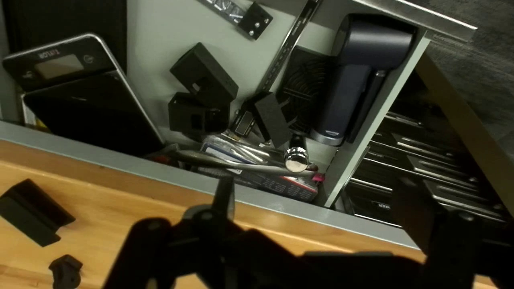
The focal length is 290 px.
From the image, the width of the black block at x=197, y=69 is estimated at 5.5cm.
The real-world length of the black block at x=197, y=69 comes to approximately 8.3cm.
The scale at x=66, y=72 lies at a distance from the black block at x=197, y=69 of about 17.9cm.
